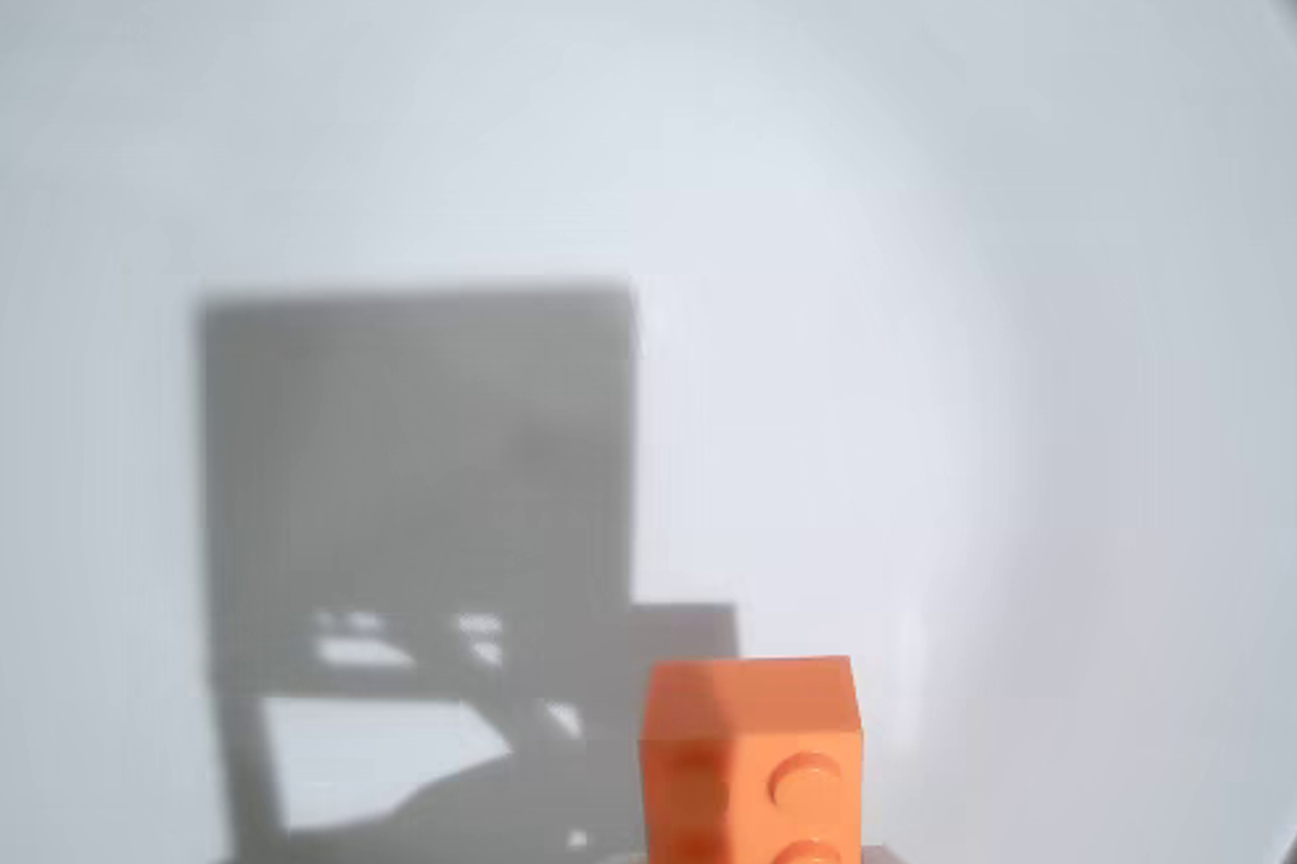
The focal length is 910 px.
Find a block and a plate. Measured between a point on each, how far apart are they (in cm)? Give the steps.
Block: at (754, 738), depth ~ 8.9 cm
Plate: at (524, 276), depth ~ 14.0 cm
Offset across the image ~ 6.9 cm
Depth offset = 14.0 - 8.9 = 5.1 cm
Distance = sqrt(offset across the image**2 + depth offset**2) = sqrt(6.9**2 + 5.1**2) = 8.6 cm
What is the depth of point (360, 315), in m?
0.146
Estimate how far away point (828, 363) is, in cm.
13.1
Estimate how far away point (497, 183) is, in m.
0.140
